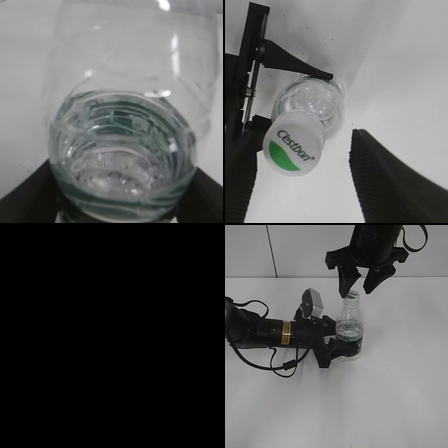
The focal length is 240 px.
how much sideways and how much vertical for the gripper to target the cap @ (293, 143)
Tell me briefly.
Answer: 0.5 centimeters left and 0.2 centimeters up in the gripper frame.
